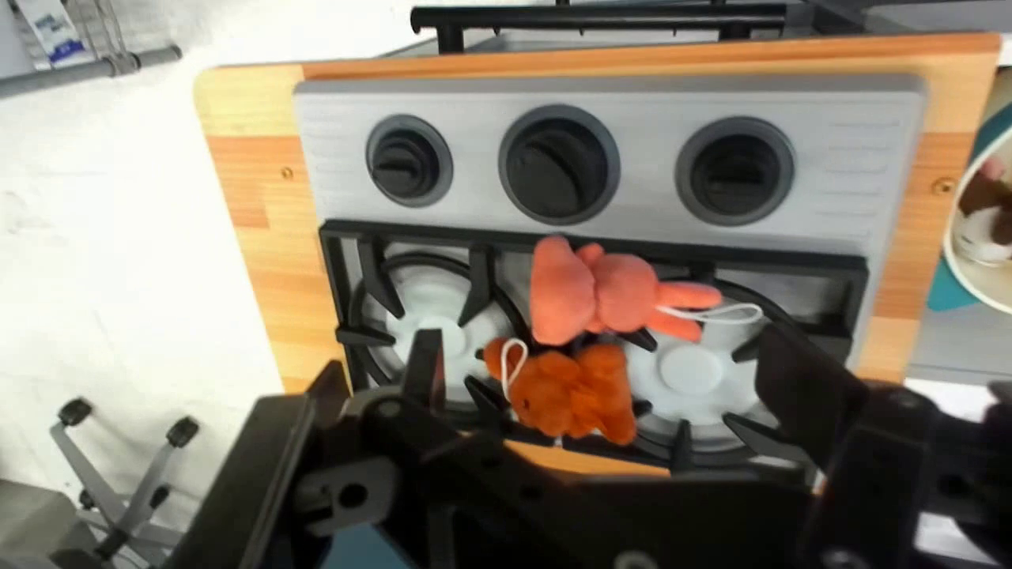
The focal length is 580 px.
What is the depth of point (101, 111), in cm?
106.7
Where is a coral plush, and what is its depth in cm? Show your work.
Pixel: (621, 292)
Endpoints: (531, 290), (716, 290)
Size in the image = 716 - 531 = 185 px
Physical size: about 8.1 cm
Depth = focal length * physical size / size in the image = 580 * 8.1 / 185 = 25.4 cm
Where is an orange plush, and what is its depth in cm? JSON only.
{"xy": [569, 395], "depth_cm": 28.3}
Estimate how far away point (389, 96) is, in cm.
28.8
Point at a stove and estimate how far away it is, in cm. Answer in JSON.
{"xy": [648, 166], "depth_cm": 26.6}
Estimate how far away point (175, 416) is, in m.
1.476
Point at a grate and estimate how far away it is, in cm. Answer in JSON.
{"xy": [479, 288], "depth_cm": 30.5}
